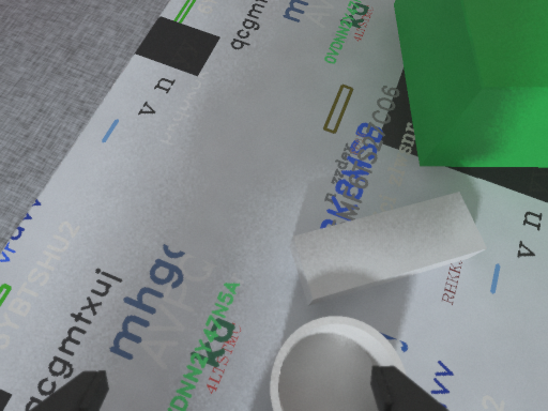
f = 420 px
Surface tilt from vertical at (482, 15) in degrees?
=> 90
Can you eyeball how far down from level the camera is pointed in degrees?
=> 68
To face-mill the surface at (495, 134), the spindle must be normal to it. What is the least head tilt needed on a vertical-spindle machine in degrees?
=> 90
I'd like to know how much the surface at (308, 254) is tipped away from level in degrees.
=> 0
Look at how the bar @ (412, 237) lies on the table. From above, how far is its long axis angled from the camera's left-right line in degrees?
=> 16
